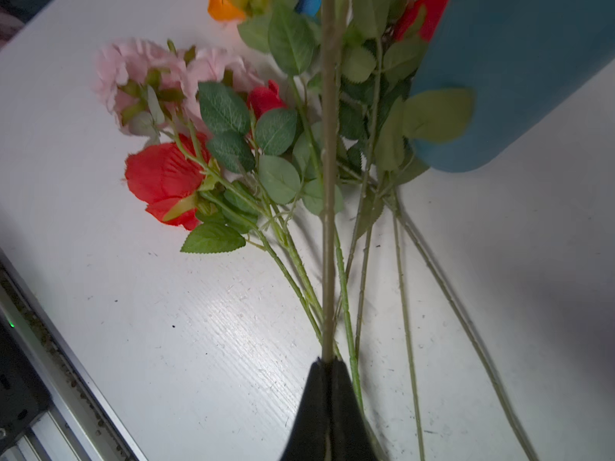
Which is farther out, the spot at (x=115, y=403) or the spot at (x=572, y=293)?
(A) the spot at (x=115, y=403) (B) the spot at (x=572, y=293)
A
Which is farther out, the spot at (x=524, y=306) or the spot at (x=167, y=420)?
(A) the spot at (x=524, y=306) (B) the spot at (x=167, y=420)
B
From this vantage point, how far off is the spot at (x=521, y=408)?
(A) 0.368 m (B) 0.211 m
B
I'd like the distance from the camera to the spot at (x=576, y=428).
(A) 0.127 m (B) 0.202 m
B
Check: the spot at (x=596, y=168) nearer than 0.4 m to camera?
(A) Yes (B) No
A
